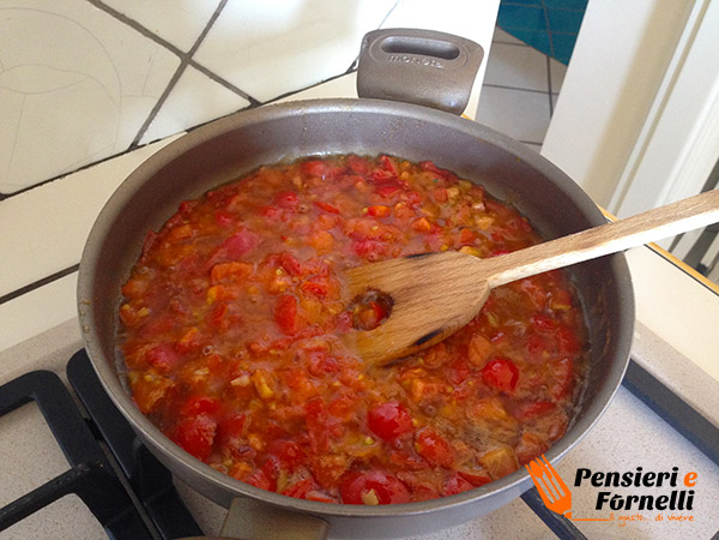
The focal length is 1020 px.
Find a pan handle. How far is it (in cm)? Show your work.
Position in the image: (418, 67)
Edge pixels: (360, 63), (476, 73)
Size in pixels = √((476 − 360)² + (73 − 63)²) = 116 px
True size ≈ 6.5 cm
Depth = focal length × true size / size in pixels = 1020 × 6.5 / 116 = 57.2 cm
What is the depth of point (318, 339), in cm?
51.4
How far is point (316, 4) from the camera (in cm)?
65.4
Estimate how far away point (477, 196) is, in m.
0.589
